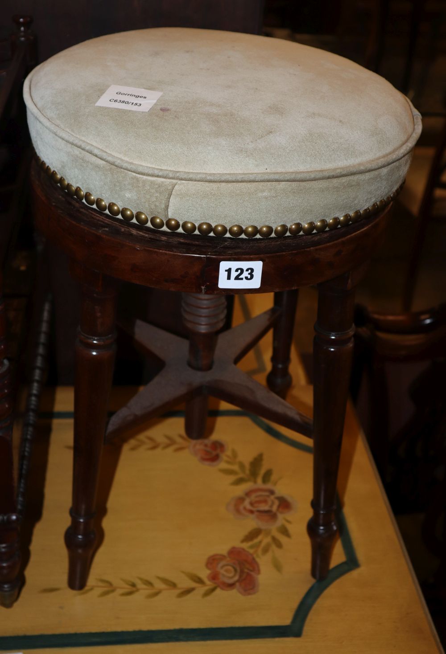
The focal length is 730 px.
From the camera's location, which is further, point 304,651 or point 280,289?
point 304,651

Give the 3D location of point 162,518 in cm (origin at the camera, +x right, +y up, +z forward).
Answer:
(-7, -23, 87)

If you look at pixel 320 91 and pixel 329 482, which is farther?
pixel 329 482

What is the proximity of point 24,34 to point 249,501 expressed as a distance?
0.60 m

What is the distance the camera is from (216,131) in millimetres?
534

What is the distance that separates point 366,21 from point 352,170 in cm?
155

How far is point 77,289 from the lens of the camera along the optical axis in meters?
0.99

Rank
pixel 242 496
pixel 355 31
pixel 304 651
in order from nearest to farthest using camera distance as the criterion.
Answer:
pixel 304 651 → pixel 242 496 → pixel 355 31

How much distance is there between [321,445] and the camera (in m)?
0.72

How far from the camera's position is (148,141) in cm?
53

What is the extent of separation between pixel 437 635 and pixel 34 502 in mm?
477

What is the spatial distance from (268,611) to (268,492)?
173 mm

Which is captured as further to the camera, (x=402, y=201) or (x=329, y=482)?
(x=402, y=201)

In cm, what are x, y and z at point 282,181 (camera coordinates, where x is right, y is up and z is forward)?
(4, 10, 52)

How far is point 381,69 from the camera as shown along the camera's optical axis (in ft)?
6.60

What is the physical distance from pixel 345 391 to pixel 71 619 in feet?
1.20

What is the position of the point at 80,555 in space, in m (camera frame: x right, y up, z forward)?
(-0.15, -0.23, 0.75)

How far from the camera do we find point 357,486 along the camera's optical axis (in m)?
0.94

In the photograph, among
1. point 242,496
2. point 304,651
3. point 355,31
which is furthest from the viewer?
point 355,31

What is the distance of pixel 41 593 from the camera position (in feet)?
2.54

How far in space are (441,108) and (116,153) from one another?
181cm

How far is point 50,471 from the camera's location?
93 cm

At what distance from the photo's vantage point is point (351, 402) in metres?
1.09
